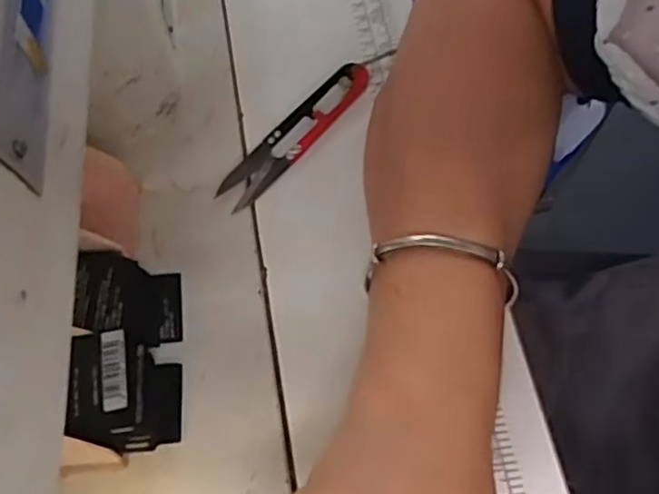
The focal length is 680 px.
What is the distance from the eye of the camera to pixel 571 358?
0.48 meters

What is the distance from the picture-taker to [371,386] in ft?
0.84

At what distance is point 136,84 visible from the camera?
33.0cm

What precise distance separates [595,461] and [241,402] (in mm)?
280

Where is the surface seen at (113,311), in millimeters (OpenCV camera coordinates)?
(-95, 29, 292)

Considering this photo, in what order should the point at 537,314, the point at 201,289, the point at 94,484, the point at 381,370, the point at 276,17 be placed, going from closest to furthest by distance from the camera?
the point at 381,370
the point at 94,484
the point at 201,289
the point at 276,17
the point at 537,314

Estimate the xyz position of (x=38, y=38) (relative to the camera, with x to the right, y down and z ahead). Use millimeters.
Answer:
(-71, -51, 159)

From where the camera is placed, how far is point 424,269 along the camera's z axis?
10.60 inches

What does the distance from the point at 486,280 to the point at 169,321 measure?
0.15 metres

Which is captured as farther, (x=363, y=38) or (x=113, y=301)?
(x=363, y=38)

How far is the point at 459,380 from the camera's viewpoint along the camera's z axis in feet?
0.84

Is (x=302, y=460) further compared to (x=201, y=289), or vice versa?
(x=201, y=289)

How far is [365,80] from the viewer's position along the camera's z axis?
373mm

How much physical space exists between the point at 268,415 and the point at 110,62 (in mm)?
178

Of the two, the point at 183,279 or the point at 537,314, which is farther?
the point at 537,314

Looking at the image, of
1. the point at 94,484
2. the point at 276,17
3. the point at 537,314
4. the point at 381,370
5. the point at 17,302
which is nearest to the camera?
the point at 17,302

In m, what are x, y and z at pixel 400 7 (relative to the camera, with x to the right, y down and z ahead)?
(0.041, -0.139, 0.394)

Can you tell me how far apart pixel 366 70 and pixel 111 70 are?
0.14 meters

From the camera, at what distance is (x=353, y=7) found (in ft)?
1.31

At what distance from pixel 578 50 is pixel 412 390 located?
0.549ft

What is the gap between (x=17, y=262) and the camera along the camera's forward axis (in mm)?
137

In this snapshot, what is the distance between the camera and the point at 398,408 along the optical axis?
248mm
